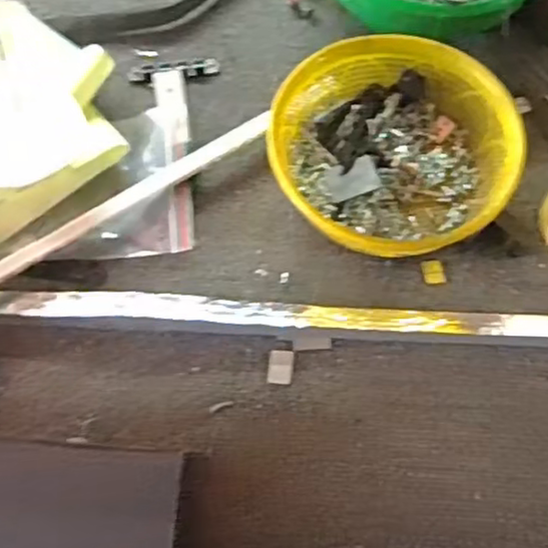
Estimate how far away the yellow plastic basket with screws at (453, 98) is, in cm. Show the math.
Opposite edges: (265, 147), (527, 147)
True span ≈ 20.7 cm
Apparent span = 527 − 265 = 262 px
Focal length ≈ 670 px
Distance from the camera = focal length × true span ÷ apparent span = 670 × 20.7 ÷ 262 = 52.9 cm
